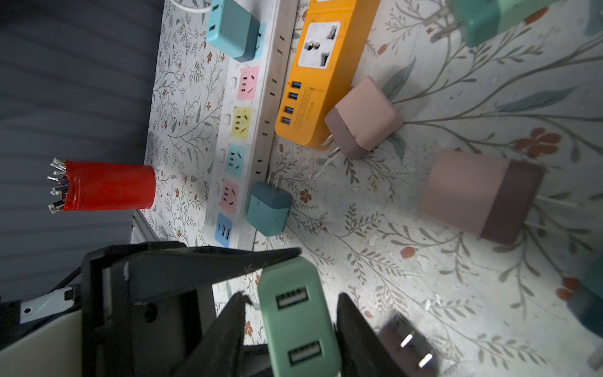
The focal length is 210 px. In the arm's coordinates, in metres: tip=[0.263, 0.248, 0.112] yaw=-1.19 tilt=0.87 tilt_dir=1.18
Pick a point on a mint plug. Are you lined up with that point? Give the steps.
Mint plug: at (299, 326)
Spot straight below the gripper: (293, 305)
Gap right in the picture ≈ 0.012 m
Gap up in the picture ≈ 0.000 m
Picture right, in the arm's axes = (cos(yaw), sin(yaw)) = (cos(-1.19), sin(-1.19)) = (0.372, -0.928)
Picture up, in the arm's axes = (-sin(yaw), cos(yaw)) = (0.928, 0.372)
Move = gap right · picture right + gap up · picture up = 0.012 · (0.372, -0.928) + 0.000 · (0.928, 0.372) = (0.004, -0.011) m
Goal = tip + move = (0.263, 0.248) + (0.004, -0.011) = (0.267, 0.237) m
Length of the move = √(0.004² + (-0.011)²) = 0.012 m
Lined up (within 0.02 m)? 0.012 < 0.02, so yes
